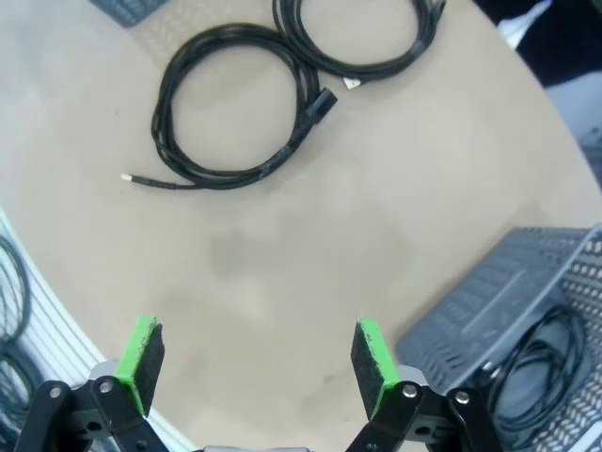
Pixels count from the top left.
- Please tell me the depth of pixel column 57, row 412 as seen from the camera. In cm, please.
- approximately 7.0cm
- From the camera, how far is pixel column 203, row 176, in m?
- approximately 0.308m
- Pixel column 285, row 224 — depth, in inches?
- approximately 12.6in
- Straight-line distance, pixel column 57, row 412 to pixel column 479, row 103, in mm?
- approximately 397mm
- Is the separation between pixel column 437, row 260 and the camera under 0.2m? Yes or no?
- no
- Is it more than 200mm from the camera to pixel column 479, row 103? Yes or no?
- yes
